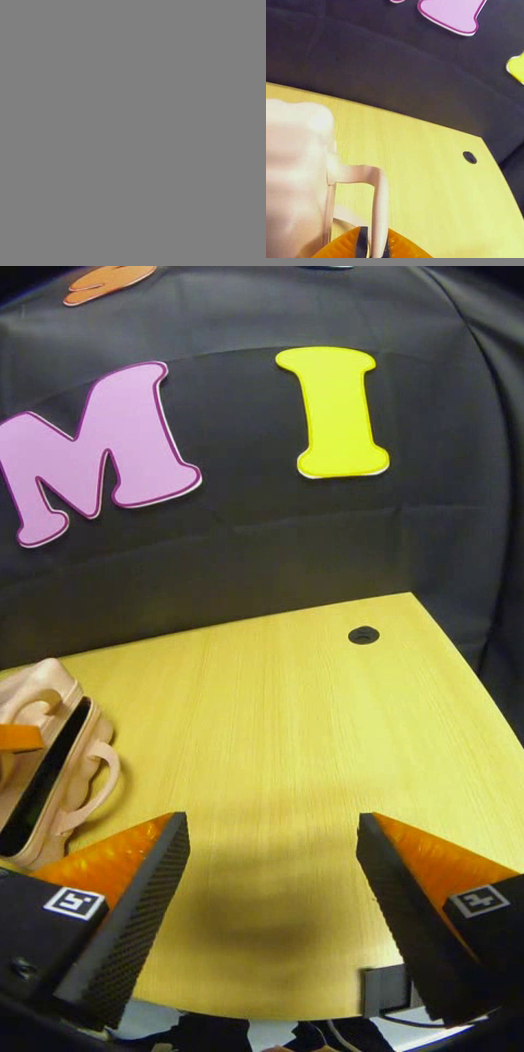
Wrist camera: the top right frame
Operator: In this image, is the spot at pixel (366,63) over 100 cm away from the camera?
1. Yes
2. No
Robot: 2
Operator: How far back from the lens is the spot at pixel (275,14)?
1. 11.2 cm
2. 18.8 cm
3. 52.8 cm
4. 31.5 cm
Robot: 4
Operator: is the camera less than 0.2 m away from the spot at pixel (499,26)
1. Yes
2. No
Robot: 2
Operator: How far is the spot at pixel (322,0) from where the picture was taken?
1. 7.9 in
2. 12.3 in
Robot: 2
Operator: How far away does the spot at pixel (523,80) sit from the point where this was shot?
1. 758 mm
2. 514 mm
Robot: 2
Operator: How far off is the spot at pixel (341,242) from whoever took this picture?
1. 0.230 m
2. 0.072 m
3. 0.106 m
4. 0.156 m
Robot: 3
